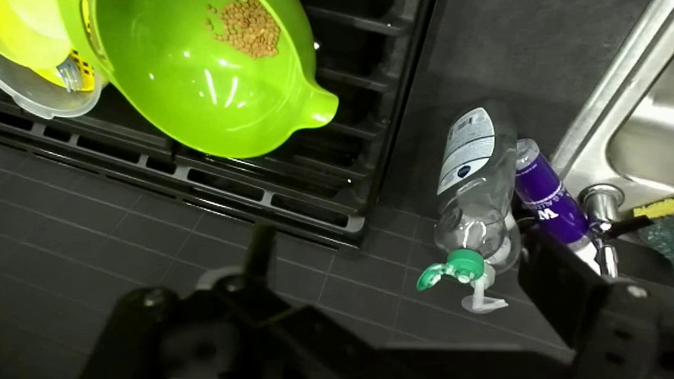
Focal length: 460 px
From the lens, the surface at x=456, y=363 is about 92 millimetres away.
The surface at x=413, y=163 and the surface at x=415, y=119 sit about 71 millimetres from each other.
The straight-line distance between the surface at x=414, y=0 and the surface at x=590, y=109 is 241 millimetres.
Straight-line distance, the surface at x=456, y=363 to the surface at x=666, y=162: 570 millimetres.
